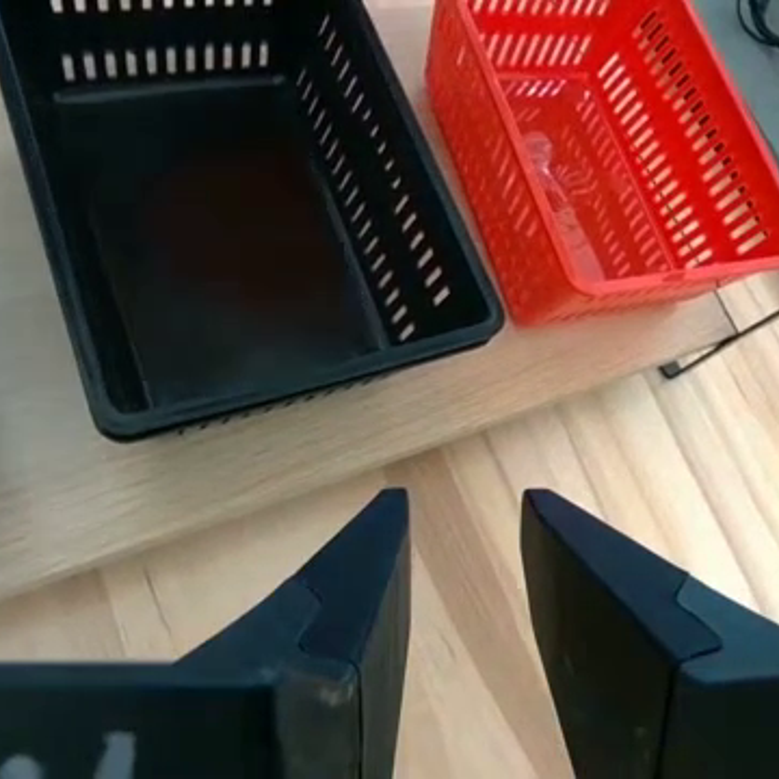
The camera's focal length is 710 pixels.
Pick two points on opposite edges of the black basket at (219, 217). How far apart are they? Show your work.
True size ~ 11.3 cm
Opposite edges: (40, 226), (416, 122)
Apparent size = sqrt((416 - 40)**2 + (226 - 122)**2) = 390 px
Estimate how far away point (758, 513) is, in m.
0.338
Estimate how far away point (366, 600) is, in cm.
7.0
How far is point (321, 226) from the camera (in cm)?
26.4
